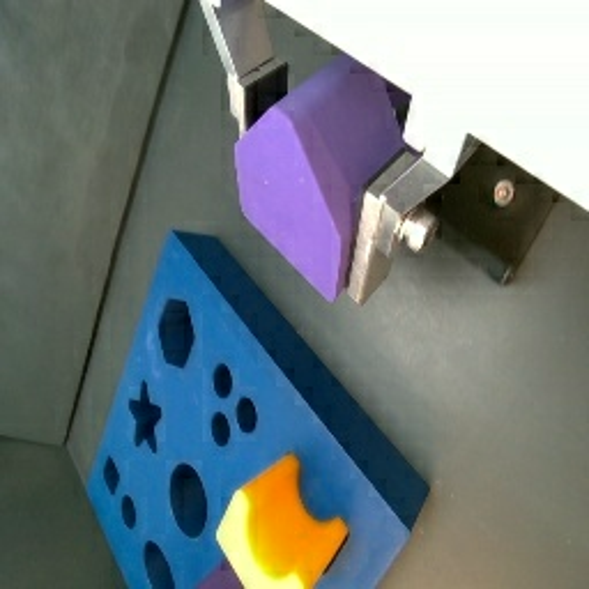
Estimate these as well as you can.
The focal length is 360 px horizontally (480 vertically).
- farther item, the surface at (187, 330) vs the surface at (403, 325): The surface at (187, 330).
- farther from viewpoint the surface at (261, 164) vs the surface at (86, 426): The surface at (86, 426).
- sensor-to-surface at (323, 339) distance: 10.5 inches.
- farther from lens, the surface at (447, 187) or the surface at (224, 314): The surface at (224, 314).
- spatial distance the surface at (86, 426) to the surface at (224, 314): 12.2 inches.
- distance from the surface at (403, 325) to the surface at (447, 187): 2.7 inches.
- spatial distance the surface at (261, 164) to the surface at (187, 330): 7.8 inches.
